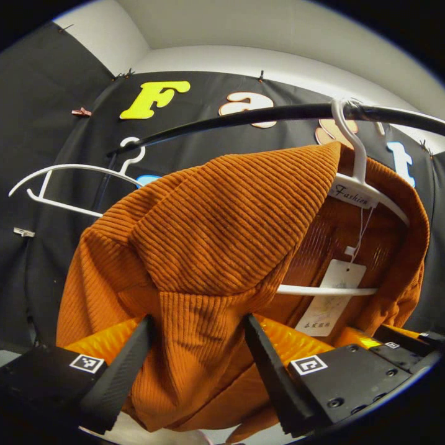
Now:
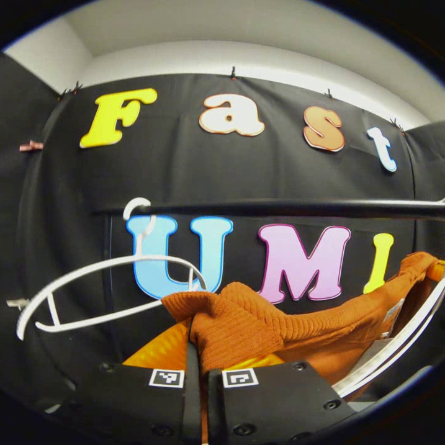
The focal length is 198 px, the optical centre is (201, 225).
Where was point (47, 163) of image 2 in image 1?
[90, 126]
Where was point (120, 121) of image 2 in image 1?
[155, 103]
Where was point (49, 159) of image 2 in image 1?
[93, 124]
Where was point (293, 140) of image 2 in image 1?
[303, 137]
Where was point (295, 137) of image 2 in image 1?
[305, 134]
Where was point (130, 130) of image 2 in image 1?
[161, 111]
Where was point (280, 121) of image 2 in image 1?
hidden
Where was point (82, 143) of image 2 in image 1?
[122, 115]
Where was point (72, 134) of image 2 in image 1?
[116, 108]
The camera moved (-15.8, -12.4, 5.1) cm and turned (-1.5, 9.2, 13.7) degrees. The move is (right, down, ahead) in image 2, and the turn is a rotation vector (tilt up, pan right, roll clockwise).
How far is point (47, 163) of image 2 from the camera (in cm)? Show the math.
In image 1: (90, 126)
Lens distortion: too large to triangulate
Depth ≈ 61.9 cm
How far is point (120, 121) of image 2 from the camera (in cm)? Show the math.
In image 1: (155, 103)
Lens distortion: too large to triangulate
Depth ≈ 61.0 cm
